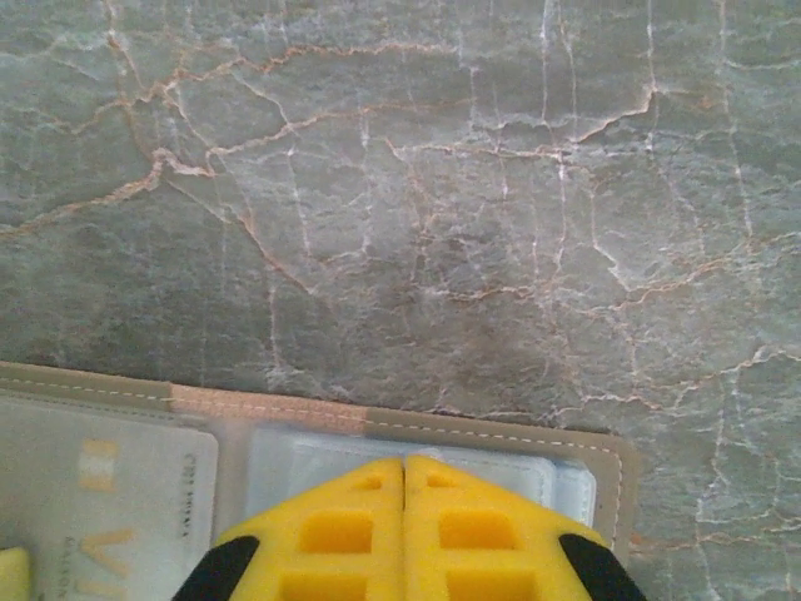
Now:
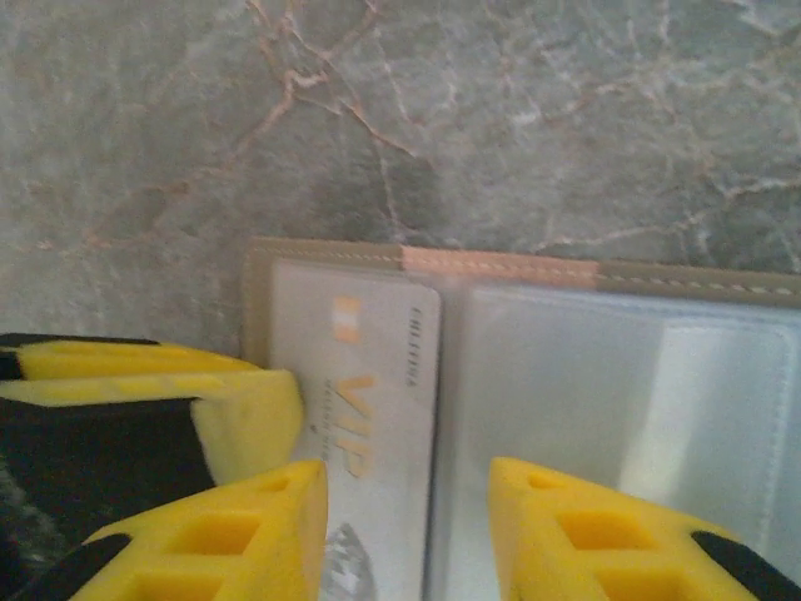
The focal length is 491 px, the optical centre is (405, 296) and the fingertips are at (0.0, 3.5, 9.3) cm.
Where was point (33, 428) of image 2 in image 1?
out of view
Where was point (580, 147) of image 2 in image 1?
[479, 332]
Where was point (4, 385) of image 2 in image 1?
out of view
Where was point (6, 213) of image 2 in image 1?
out of view
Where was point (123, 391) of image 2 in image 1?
out of view
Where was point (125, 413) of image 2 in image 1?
out of view
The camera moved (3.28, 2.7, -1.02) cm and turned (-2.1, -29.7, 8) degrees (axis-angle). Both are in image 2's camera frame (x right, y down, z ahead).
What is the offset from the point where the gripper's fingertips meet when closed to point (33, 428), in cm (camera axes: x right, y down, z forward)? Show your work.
Same point in image 1: out of view, so can't triangulate
Depth ≈ 7.8 cm
Right of the camera = (x − centre x) × depth ÷ focal length = (33 − 405) × 7.8 ÷ 491 = -5.9 cm
Down from the camera = (y − centre y) × depth ÷ focal length = (428 − 296) × 7.8 ÷ 491 = 2.1 cm
From the fingertips = (right, down, depth) − fingertips = (-5.9, 2.1, 7.8) − (0.0, 3.5, 9.3) = (-5.9, -1.4, -1.5) cm
Between the fingers? no
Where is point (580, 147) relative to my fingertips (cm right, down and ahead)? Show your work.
Same point in image 1: (479, 332)
Lens distortion: small
Corrected for the turn = (479, 332) rotated by (2.1, 29.7, -8) degrees = (796, 286)
Disparity in x = 796 − 580 = 216 px
Pixels from centre = 796 − 405 = 391 px
Depth = (focal length × move right − pixels from centre × move ahead) ÷ disparity = (491 × 3.28 − 391 × (-1.02)) ÷ 216 = (1610.48 − (-398.82)) ÷ 216 = 2009.3 ÷ 216 = 9.3 cm
Right of the camera = (x − centre x) × depth ÷ focal length = (580 − 405) × 9.3 ÷ 491 = 3.3 cm
Down from the camera = (y − centre y) × depth ÷ focal length = (147 − 296) × 9.3 ÷ 491 = -2.8 cm
From the fingertips = (right, down, depth) − fingertips = (3.3, -2.8, 9.3) − (0.0, 3.5, 9.3) = (3.3, -6.3, 0.0) cm
Between the fingers? no
